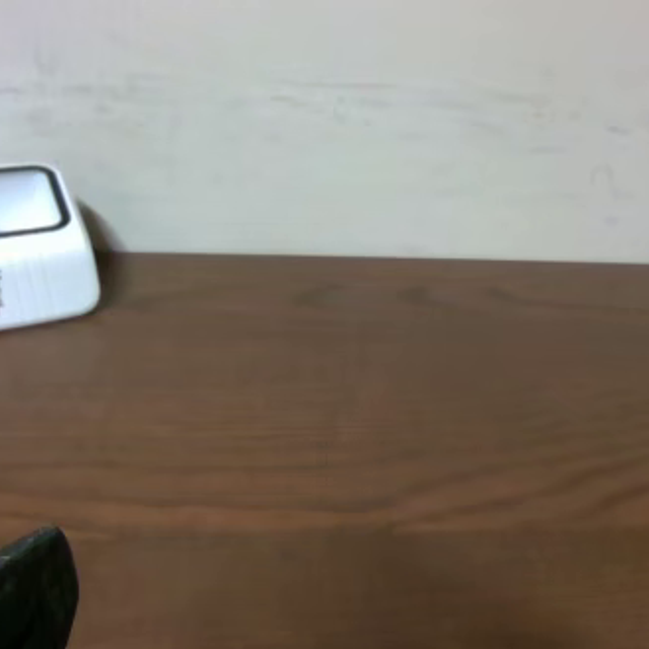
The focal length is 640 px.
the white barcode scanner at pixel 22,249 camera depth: 44.2 centimeters
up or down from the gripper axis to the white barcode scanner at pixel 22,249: down
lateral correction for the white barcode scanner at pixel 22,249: left
